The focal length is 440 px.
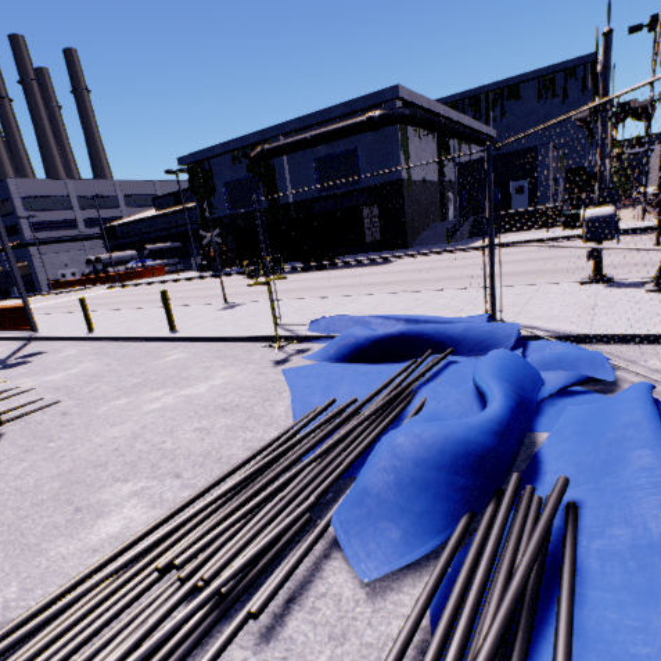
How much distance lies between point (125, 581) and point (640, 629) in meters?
3.09

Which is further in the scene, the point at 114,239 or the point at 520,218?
the point at 114,239

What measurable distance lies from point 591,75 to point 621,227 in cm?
4260

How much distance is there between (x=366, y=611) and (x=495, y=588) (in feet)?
2.54

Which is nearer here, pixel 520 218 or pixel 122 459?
pixel 122 459

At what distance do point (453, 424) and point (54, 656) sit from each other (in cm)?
310

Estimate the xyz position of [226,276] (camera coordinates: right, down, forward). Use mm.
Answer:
(-8840, -4401, 37664)

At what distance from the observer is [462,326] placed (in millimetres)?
7148

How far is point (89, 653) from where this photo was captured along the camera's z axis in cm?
239

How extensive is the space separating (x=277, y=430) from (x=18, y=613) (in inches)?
119

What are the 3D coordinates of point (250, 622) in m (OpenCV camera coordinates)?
(-0.50, 1.82, 2.57)

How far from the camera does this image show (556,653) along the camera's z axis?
201cm

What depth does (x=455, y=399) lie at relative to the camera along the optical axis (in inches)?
197

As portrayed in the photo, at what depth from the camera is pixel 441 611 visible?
8.16 feet

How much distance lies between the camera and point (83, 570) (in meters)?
3.23

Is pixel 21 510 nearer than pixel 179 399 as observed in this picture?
Yes

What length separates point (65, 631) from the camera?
2545 millimetres

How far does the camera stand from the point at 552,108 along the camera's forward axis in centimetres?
5389

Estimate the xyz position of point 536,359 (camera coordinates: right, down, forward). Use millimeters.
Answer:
(2637, 400, 5793)

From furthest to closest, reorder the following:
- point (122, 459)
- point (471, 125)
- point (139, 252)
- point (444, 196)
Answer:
point (139, 252) → point (471, 125) → point (444, 196) → point (122, 459)

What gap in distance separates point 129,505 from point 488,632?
11.2ft

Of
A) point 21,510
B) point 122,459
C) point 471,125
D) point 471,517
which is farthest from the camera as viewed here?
point 471,125

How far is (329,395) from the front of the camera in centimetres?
615
